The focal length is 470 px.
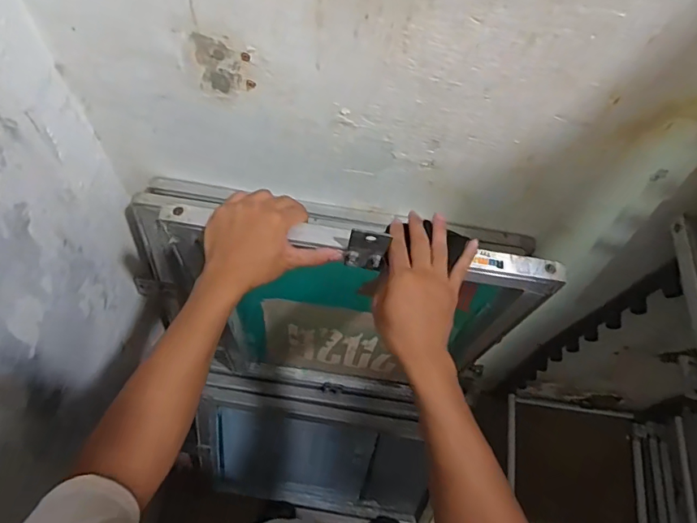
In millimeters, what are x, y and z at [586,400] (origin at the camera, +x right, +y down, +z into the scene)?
(805, 472, 1579)

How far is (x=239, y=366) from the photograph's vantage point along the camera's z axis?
1082 mm

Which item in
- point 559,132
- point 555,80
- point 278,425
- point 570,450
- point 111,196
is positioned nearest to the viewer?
point 555,80

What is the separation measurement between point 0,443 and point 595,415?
1646 mm

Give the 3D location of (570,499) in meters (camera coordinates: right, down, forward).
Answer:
(0.724, 0.776, 1.517)

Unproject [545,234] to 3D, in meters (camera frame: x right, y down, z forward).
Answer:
(0.340, -0.047, 0.804)

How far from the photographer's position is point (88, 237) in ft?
2.467

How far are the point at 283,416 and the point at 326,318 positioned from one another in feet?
1.764

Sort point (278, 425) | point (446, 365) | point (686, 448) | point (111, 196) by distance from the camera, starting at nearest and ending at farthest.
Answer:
1. point (446, 365)
2. point (111, 196)
3. point (278, 425)
4. point (686, 448)

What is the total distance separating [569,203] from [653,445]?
3.983ft

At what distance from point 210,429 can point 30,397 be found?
0.612m

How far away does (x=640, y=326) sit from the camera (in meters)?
1.169

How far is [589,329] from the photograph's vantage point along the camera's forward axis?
1.029m

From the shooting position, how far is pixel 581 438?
1583mm

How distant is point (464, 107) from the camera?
590mm

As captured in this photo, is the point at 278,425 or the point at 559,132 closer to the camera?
the point at 559,132

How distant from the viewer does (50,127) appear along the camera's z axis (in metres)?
0.621

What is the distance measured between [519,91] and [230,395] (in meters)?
0.927

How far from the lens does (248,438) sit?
124.9 centimetres

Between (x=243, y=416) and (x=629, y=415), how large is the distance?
1252 millimetres

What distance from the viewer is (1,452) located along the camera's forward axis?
602 millimetres

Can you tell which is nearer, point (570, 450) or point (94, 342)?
point (94, 342)

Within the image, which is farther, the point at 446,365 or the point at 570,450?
the point at 570,450
